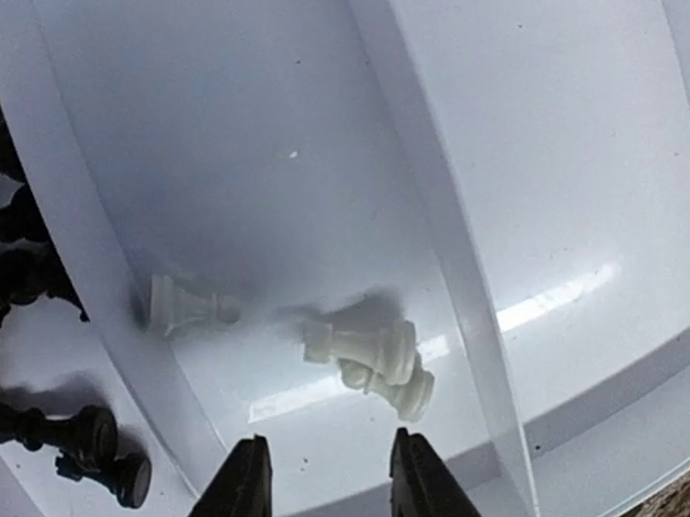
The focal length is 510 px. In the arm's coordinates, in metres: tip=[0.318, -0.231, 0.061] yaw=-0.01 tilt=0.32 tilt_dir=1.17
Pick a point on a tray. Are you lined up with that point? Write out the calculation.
Tray: at (599, 129)
Spot straight below the gripper: (311, 365)
Offset right in the picture ≈ 0.086 m
Offset up in the picture ≈ 0.065 m
Picture right, in the arm's axes = (cos(yaw), sin(yaw)) = (cos(-0.01), sin(-0.01)) = (1.000, -0.010)
Picture up, in the arm's axes = (-sin(yaw), cos(yaw)) = (0.010, 1.000)
Move = offset right × picture right + offset up × picture up = 0.086 × (1.000, -0.010) + 0.065 × (0.010, 1.000) = (0.087, 0.064) m
New position = tip + move = (0.318, -0.231) + (0.087, 0.064) = (0.405, -0.167) m
Distance to move = √(0.087² + 0.064²) = 0.108 m
Lined up (within 0.02 m)? 0.108 ≥ 0.02, so no
